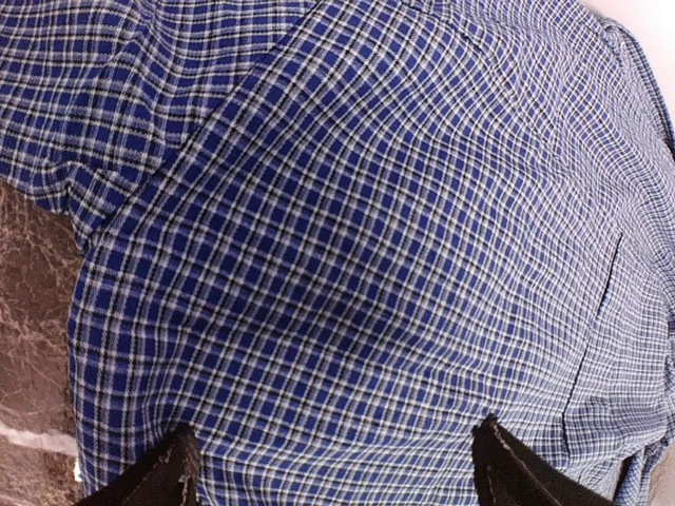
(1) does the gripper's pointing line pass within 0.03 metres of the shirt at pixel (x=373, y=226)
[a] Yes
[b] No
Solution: [b] No
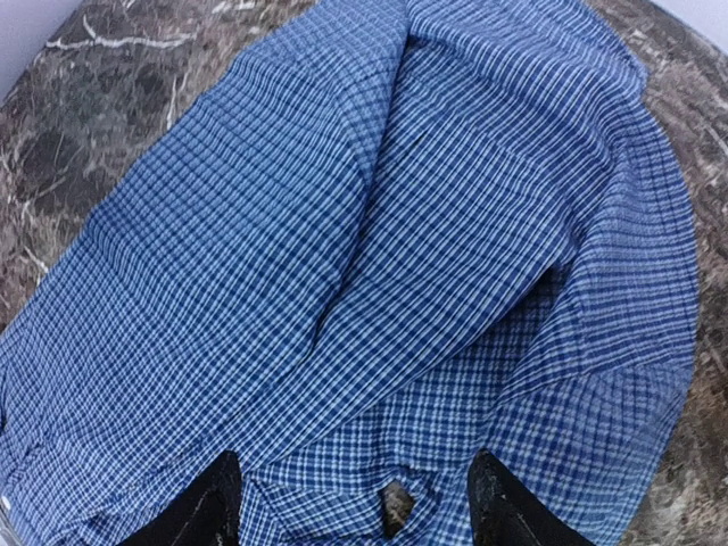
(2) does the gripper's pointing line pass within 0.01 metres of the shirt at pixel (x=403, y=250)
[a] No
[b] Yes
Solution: [a] No
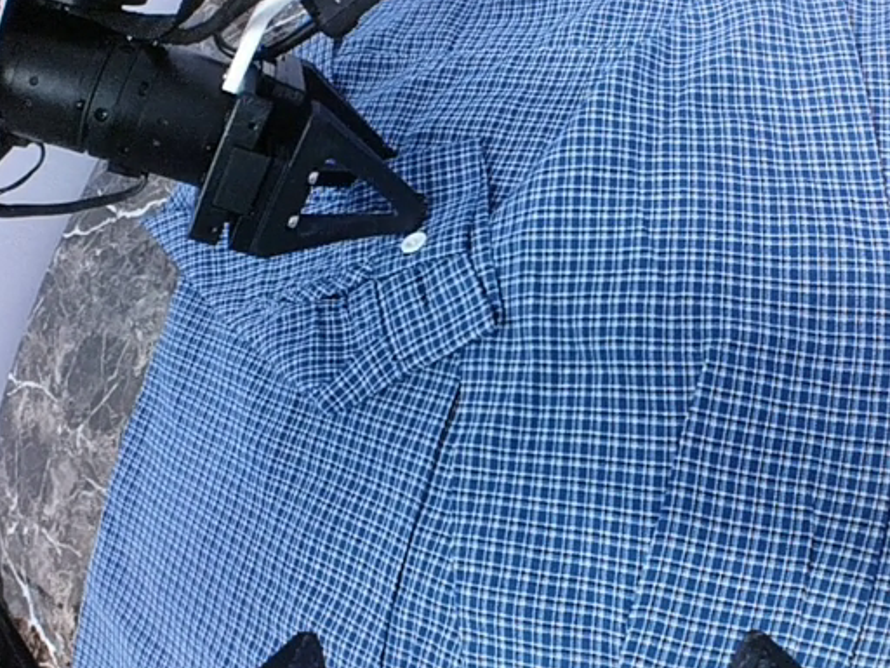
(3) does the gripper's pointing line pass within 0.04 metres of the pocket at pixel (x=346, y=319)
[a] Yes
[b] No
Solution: [b] No
